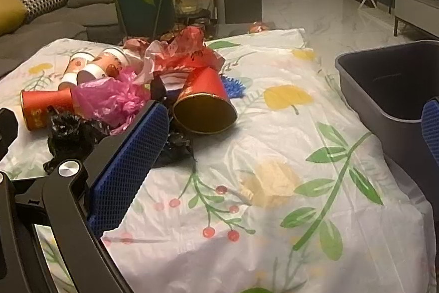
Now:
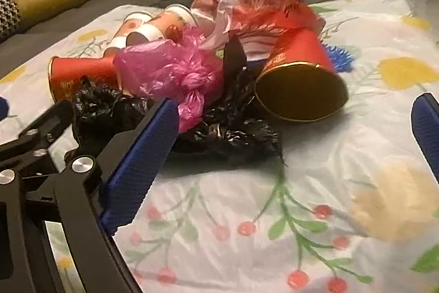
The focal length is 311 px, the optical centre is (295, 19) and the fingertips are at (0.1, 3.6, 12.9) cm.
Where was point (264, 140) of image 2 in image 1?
[181, 145]
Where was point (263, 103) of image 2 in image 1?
[179, 121]
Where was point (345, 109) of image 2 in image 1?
[235, 124]
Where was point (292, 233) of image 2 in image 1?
[203, 204]
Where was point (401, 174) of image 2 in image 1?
[272, 165]
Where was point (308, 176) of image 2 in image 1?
[211, 168]
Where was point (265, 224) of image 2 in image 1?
[186, 199]
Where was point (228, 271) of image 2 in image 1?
[165, 230]
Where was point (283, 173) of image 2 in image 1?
[195, 167]
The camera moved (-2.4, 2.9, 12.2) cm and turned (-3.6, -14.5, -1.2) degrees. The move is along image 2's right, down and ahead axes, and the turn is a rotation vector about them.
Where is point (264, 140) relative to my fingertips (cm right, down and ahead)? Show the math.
Match in image 1: (181, 145)
Lens distortion: too large to triangulate
Depth ≈ 21.8 cm
Right of the camera ≈ -2.3 cm
Down from the camera ≈ 9.0 cm
From the fingertips = (right, down, depth) − fingertips = (-2.3, 9.0, 21.8) − (0.1, 3.6, 12.9) = (-2.4, 5.4, 8.9) cm
Between the fingers? no
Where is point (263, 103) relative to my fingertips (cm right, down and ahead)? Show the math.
Match in image 1: (179, 121)
Lens distortion: too large to triangulate
Depth ≈ 26.2 cm
Right of the camera ≈ -2.7 cm
Down from the camera ≈ 7.3 cm
From the fingertips = (right, down, depth) − fingertips = (-2.7, 7.3, 26.2) − (0.1, 3.6, 12.9) = (-2.8, 3.7, 13.3) cm
Between the fingers? no
